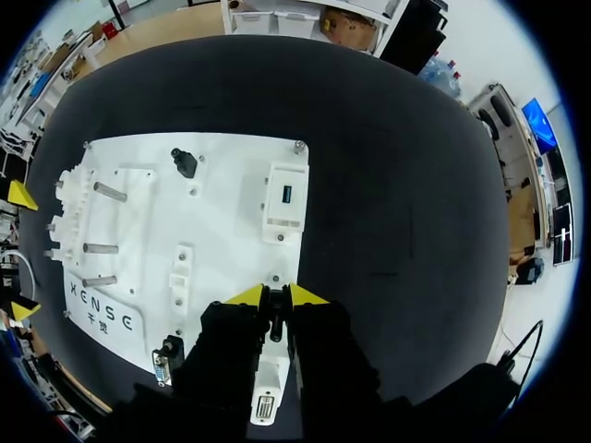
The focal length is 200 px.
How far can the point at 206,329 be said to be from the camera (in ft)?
0.226

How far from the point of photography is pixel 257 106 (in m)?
0.175

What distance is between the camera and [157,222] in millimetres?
142

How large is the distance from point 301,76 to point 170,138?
0.163 metres

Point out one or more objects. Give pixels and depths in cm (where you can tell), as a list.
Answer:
- small dark connector (275, 319)
- blue socket (284, 196): 13.0 cm

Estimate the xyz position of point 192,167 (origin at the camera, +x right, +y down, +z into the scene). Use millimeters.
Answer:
(-70, -37, 134)

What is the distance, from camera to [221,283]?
13.7 centimetres

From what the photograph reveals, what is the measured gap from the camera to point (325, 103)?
0.599ft

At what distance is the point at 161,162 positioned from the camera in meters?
0.152

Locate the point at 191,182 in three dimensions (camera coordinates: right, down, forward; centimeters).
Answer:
(-7.9, -2.9, 15.0)

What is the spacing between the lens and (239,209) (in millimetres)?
148

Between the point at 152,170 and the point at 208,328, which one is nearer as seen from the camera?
the point at 208,328

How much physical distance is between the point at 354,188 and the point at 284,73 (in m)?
0.159

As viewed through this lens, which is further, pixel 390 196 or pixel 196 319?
pixel 390 196

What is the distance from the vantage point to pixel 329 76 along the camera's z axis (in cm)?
19.1

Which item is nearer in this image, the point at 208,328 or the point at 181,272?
the point at 208,328

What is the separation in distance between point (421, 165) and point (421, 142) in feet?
0.116

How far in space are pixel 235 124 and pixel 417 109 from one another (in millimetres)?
243
